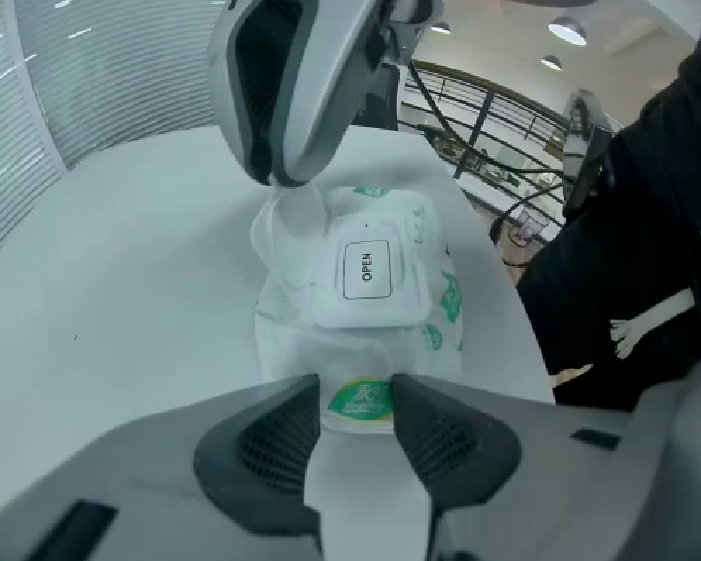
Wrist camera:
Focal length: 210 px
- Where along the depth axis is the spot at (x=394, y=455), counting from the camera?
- The depth of the spot at (x=394, y=455) is 10.9 centimeters.
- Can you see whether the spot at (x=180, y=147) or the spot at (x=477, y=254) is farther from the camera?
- Comparing how far the spot at (x=180, y=147) and the spot at (x=477, y=254) are from the camera, the farther is the spot at (x=180, y=147).
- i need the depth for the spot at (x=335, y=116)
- Seen from the camera, the spot at (x=335, y=116) lies at a depth of 7.0 centimeters.
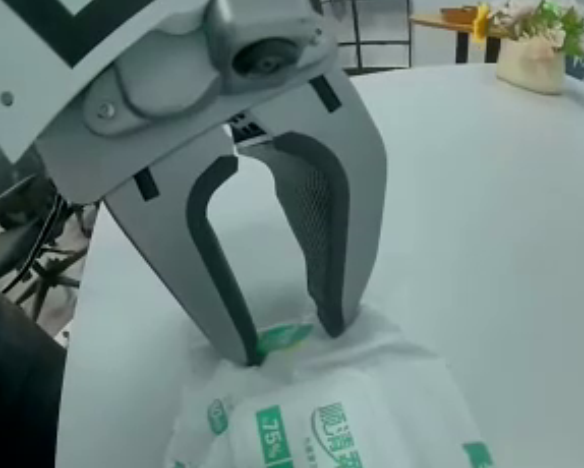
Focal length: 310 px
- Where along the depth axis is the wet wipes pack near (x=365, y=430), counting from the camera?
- The depth of the wet wipes pack near (x=365, y=430) is 10.4 centimeters.
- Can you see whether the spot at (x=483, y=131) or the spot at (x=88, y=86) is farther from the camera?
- Comparing how far the spot at (x=483, y=131) and the spot at (x=88, y=86) are from the camera, the farther is the spot at (x=483, y=131).
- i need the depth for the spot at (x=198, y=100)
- Seen from the camera, the spot at (x=198, y=100) lies at a depth of 9.6 centimeters.
